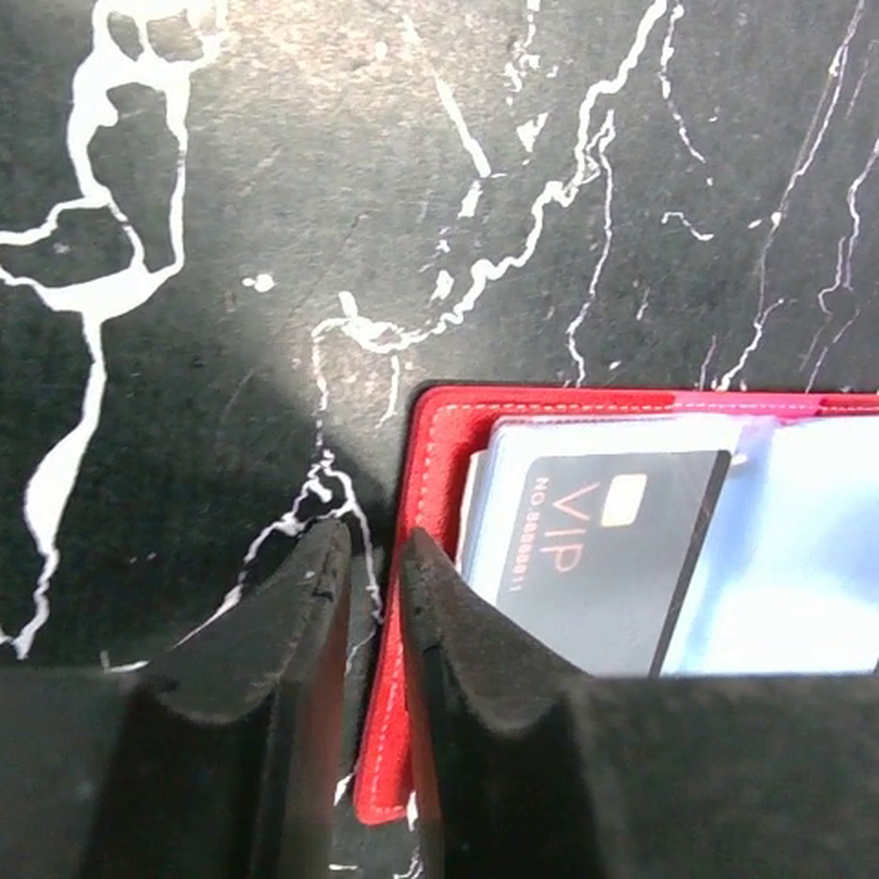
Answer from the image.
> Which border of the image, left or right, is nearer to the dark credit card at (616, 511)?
Right.
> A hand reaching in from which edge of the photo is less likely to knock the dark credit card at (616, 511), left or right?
Left.
